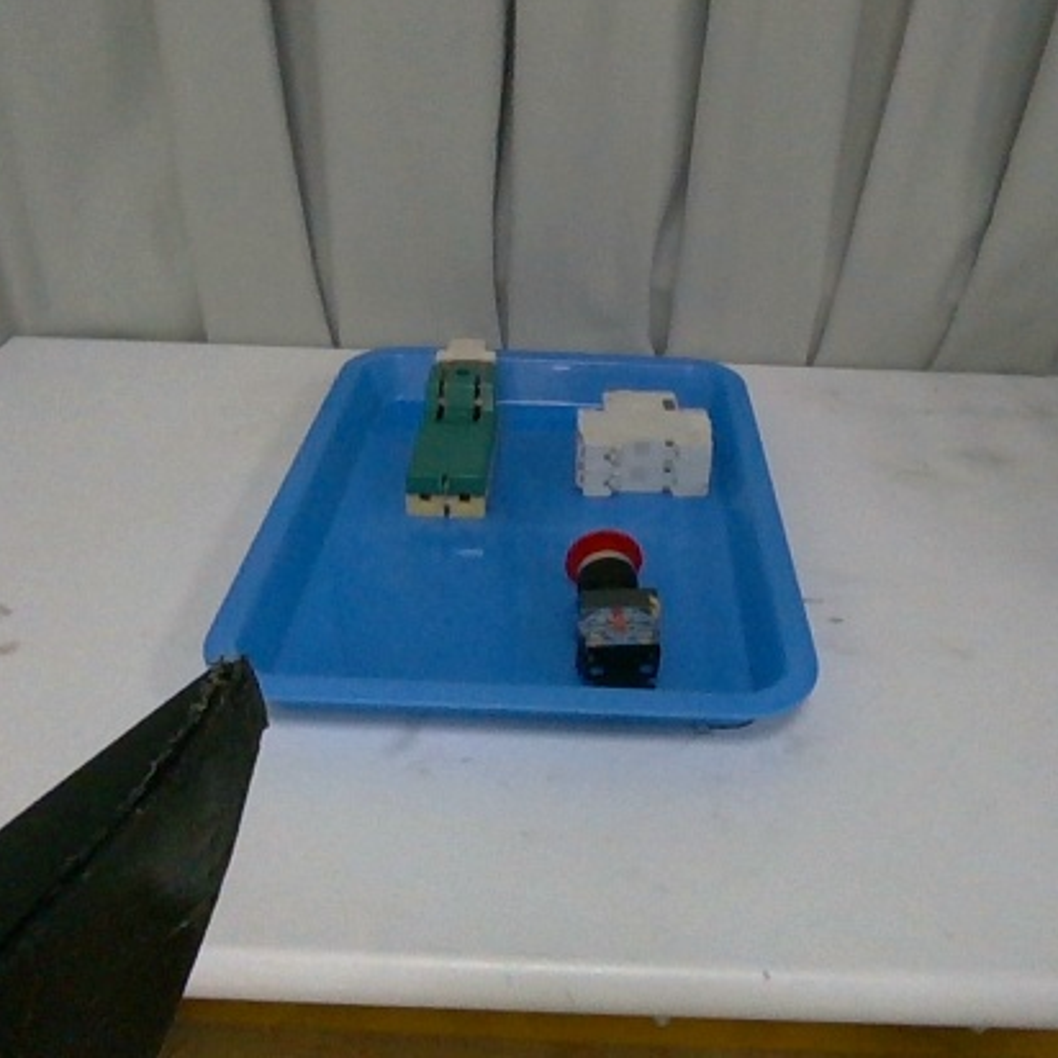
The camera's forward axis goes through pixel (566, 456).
- Give three numbers, x, y, z, in cm: the position of the white blocky component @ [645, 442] relative to the camera, with axes x right, y down, z forward.
= [4.5, -0.8, 58.9]
